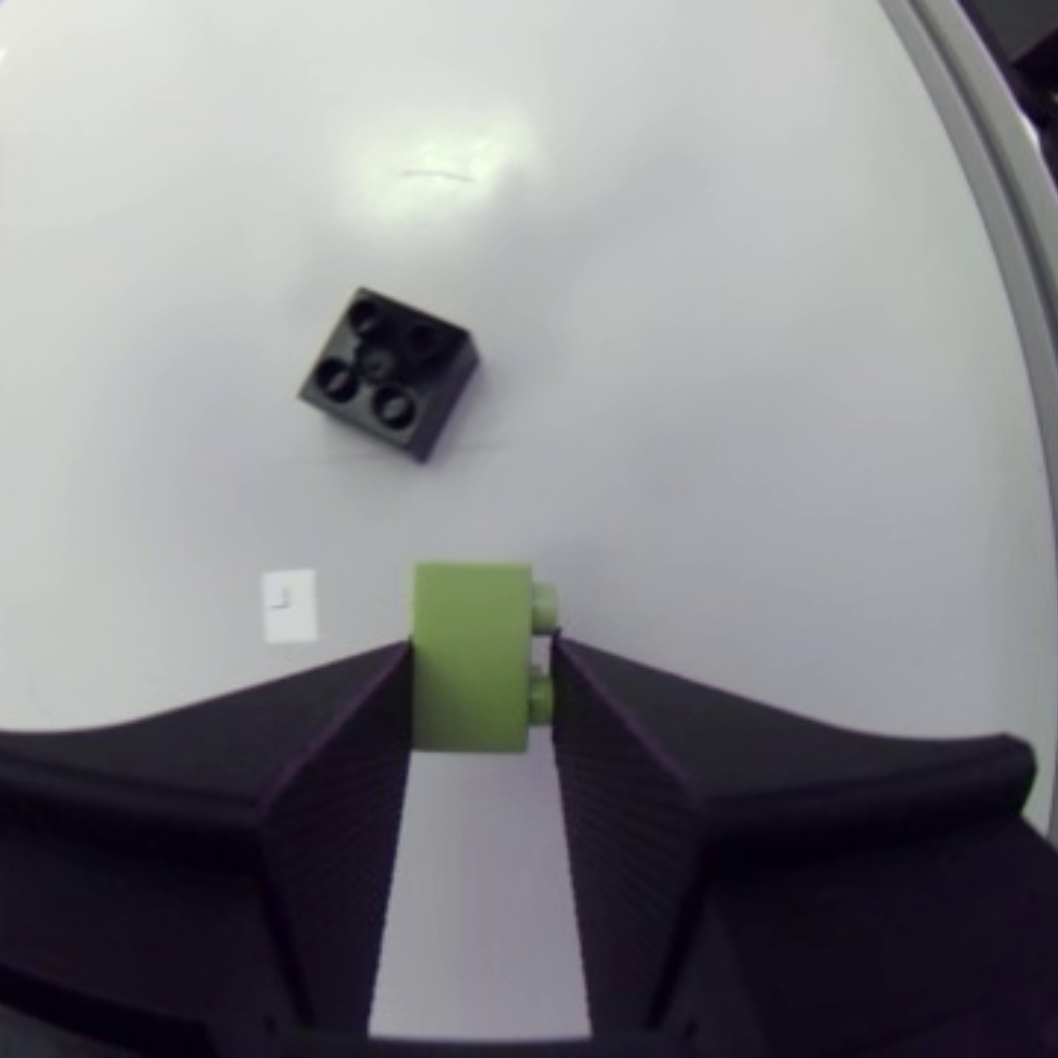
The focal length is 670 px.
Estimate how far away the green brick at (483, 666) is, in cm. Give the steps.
Real span ~ 3.2 cm
Edge pixels: (483, 562), (483, 753)
Apparent span = 753 - 562 = 191 px
Distance = focal length * real span / apparent span = 670 * 3.2 / 191 = 11.2 cm
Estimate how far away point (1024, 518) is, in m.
0.143
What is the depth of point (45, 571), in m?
0.178
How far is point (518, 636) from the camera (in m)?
0.105
